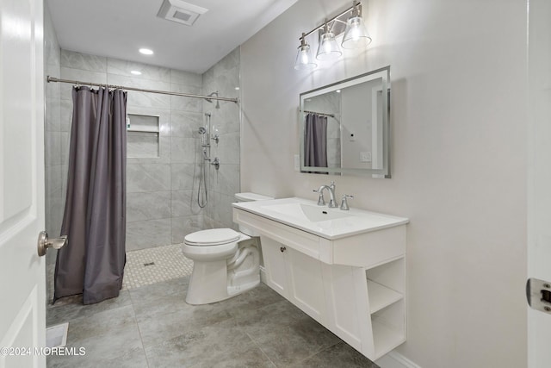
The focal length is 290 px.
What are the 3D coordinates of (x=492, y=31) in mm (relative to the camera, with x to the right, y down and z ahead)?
(905, -634, 1192)

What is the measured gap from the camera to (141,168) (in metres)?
3.81

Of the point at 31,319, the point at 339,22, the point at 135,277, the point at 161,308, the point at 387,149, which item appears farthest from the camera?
the point at 135,277

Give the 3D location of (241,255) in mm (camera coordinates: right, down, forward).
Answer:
(-313, 658, 2637)

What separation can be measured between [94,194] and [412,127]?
8.21ft

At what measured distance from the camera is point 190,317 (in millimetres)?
2129

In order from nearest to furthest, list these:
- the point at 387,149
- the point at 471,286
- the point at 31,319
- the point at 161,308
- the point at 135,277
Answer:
1. the point at 31,319
2. the point at 471,286
3. the point at 387,149
4. the point at 161,308
5. the point at 135,277

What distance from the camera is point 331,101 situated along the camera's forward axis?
6.35 feet

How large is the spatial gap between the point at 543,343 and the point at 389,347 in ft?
3.67

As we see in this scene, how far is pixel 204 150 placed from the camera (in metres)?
4.16

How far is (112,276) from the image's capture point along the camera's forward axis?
2.49m

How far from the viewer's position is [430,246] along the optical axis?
1.45 metres

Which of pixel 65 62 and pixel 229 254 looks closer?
pixel 229 254

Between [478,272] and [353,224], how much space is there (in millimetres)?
567

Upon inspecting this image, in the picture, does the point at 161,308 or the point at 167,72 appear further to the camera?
the point at 167,72

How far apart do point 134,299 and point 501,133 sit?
8.93 ft

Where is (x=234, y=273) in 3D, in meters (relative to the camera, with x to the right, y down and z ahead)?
(-0.37, 0.81, 2.58)

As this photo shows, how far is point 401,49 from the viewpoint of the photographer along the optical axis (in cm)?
153

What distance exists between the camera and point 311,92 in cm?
211

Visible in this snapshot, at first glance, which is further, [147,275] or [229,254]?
[147,275]

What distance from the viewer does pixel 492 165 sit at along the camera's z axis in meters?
1.21

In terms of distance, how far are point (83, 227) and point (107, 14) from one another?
189cm

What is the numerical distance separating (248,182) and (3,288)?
2.61 metres
